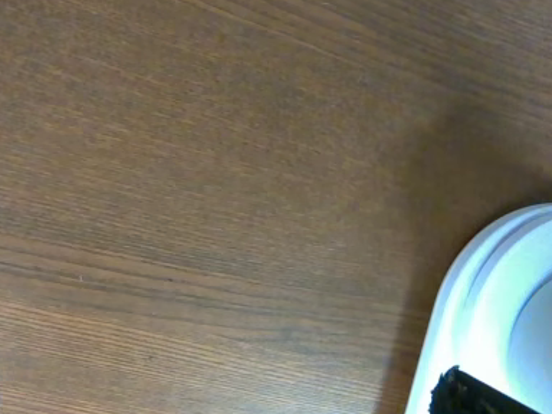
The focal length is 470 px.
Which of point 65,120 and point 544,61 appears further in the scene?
point 544,61

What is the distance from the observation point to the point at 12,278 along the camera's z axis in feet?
0.744

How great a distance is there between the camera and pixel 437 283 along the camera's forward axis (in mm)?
298

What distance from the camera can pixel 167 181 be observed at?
249 mm

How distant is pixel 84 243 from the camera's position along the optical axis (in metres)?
0.237

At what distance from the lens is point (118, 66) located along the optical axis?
240 millimetres

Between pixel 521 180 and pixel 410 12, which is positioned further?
pixel 521 180

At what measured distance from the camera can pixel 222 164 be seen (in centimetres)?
25.7

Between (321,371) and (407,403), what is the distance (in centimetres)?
6.2

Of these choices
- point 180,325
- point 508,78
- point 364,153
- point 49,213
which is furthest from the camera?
point 508,78

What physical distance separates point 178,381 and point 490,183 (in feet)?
0.734

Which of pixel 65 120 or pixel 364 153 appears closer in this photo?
pixel 65 120

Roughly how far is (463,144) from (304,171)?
0.339 feet

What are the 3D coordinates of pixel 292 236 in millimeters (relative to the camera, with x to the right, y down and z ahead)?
(9, 17, 270)

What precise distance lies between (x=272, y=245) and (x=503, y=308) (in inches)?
5.07

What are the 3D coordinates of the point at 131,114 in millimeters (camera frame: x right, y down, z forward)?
(-77, -49, 242)

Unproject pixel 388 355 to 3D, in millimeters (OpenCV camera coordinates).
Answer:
(68, 91, 290)

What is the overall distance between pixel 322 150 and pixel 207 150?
0.066 meters

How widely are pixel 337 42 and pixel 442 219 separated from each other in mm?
123

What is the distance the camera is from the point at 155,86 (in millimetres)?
246

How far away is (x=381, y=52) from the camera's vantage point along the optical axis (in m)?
0.282

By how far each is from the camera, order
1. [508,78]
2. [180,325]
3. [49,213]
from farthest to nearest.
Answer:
[508,78] → [180,325] → [49,213]

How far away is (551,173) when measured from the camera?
318 millimetres
